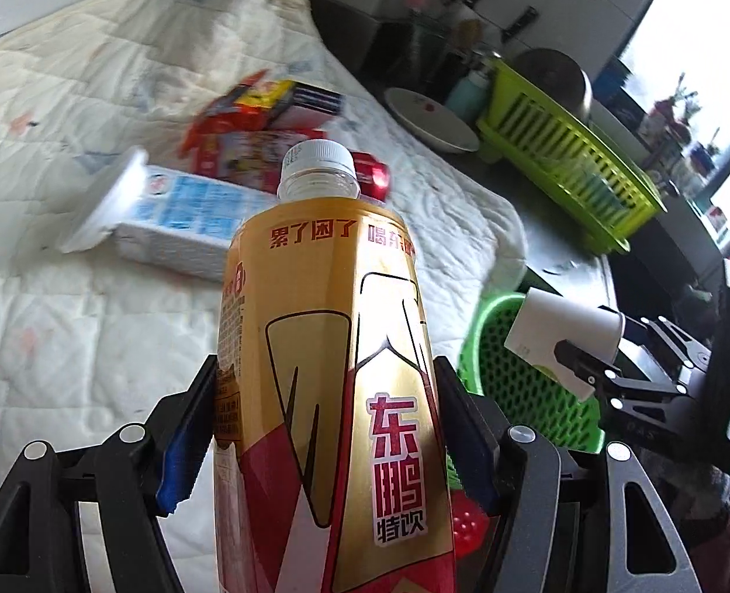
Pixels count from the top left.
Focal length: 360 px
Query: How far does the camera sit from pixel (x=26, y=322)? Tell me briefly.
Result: From the lens, pixel (x=26, y=322) is about 15.7 centimetres away.
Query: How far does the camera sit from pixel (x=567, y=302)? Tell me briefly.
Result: From the lens, pixel (x=567, y=302) is about 24.2 centimetres away.
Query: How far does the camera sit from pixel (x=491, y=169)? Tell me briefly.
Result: From the lens, pixel (x=491, y=169) is about 59.3 centimetres away.
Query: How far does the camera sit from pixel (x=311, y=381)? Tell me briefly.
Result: From the lens, pixel (x=311, y=381) is about 8.1 centimetres away.
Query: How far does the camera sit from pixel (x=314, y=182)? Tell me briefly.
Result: From the lens, pixel (x=314, y=182) is about 11.9 centimetres away.
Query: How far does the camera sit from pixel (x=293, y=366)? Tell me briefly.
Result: From the lens, pixel (x=293, y=366) is about 8.3 centimetres away.
